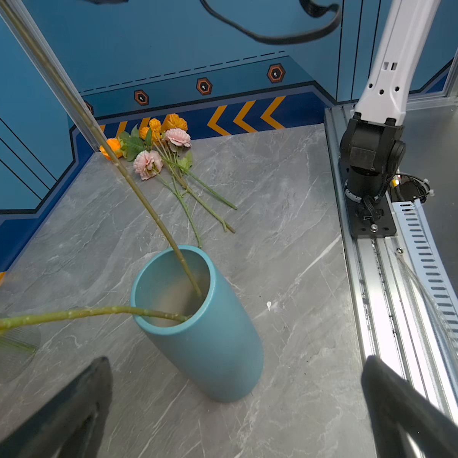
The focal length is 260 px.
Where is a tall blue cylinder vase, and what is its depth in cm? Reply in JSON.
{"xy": [212, 345], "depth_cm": 21.3}
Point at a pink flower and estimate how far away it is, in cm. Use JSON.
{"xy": [149, 163], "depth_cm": 65.1}
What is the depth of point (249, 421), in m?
0.317
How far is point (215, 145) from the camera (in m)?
0.705
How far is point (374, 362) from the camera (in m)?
0.090
